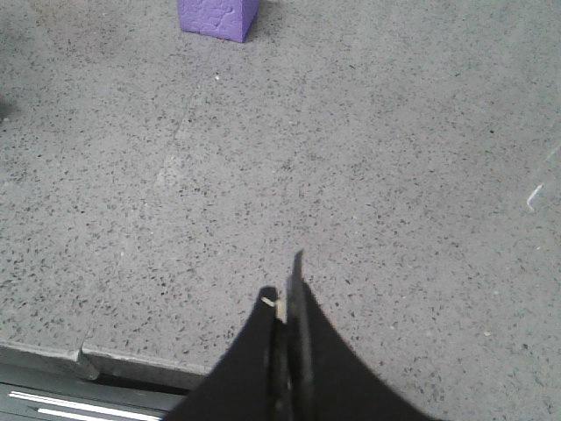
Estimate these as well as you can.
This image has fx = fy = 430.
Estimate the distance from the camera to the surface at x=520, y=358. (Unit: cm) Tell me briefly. Close to 24 cm.
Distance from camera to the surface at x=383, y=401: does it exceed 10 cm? Nope.
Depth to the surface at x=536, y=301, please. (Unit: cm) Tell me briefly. Somewhere near 26 cm.
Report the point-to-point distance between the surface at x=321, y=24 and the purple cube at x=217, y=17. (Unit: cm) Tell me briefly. About 10 cm, straight-line.
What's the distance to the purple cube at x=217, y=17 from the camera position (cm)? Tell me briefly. Looks like 38 cm.
